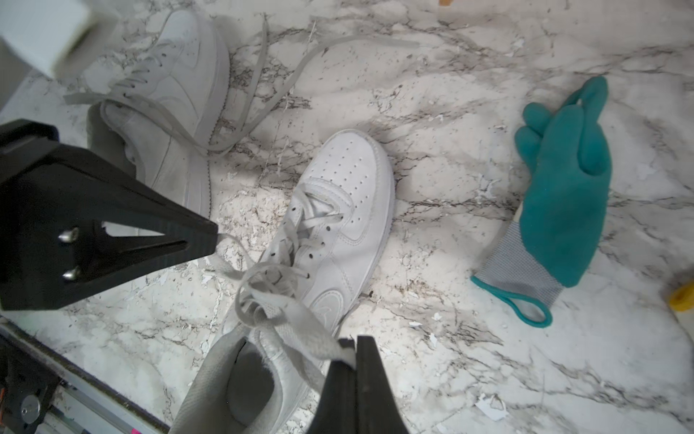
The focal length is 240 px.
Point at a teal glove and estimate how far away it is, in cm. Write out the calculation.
Location: (540, 258)
Edge pixels: (518, 315), (590, 78)
Size in pixels = sqrt((590 - 518)**2 + (315 - 78)**2) = 248 px
Real size ~ 20.5 cm
Distance from the camera = focal length * real size / size in pixels = 240 * 20.5 / 248 = 19.8 cm
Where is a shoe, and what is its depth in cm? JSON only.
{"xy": [176, 85], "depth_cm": 25.9}
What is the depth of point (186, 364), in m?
0.277
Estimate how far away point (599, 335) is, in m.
0.210
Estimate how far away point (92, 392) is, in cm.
29.2
